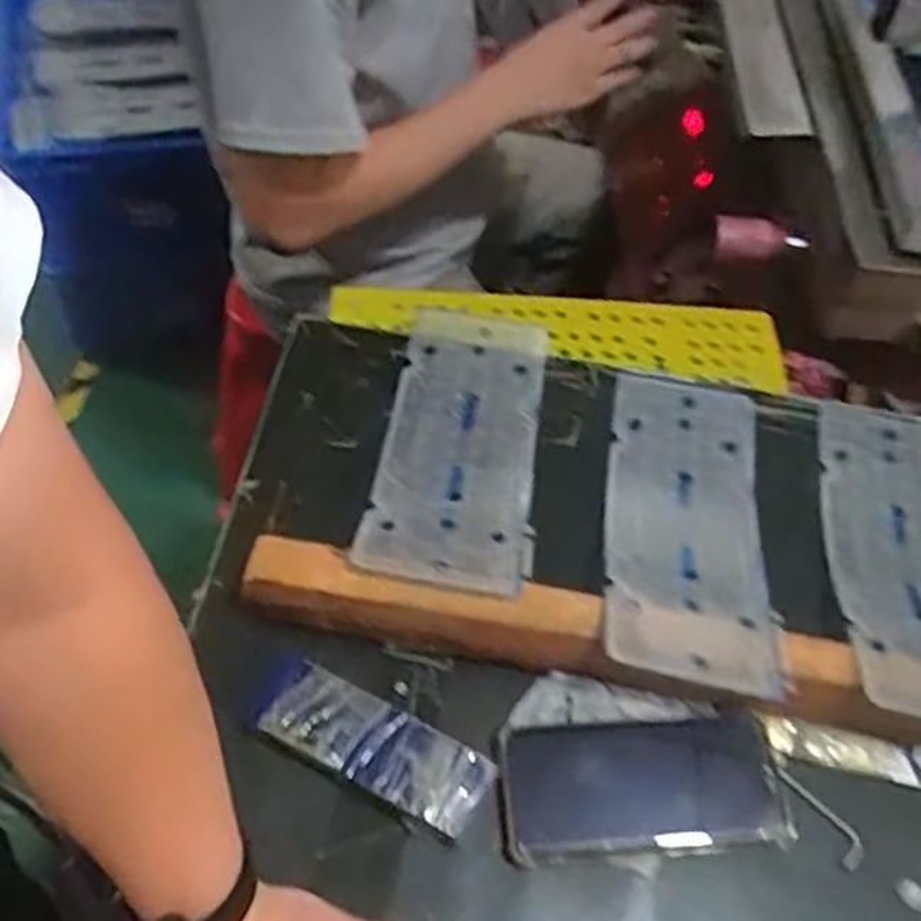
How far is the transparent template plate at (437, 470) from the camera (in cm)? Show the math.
Opposite edges: (483, 317), (433, 585)
Physical size across the view: about 20.0 cm
Size in pixels = sqrt((483 - 433)^2 + (585 - 317)^2) = 273 px
Focal length: about 900 px
Depth = focal length * physical size / size in pixels = 900 * 20.0 / 273 = 65.9 cm
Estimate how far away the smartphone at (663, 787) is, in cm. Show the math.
Opposite edges: (501, 802), (778, 779)
Physical size across the view: about 16.1 cm
Size in pixels = sqrt((778 - 501)^2 + (802 - 779)^2) = 278 px
Depth = focal length * physical size / size in pixels = 900 * 16.1 / 278 = 52.1 cm
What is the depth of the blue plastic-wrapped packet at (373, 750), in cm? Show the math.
Opposite edges: (266, 686), (478, 804)
Physical size across the view: about 14.2 cm
Size in pixels = sqrt((478 - 266)^2 + (804 - 686)^2) = 243 px
Depth = focal length * physical size / size in pixels = 900 * 14.2 / 243 = 52.6 cm
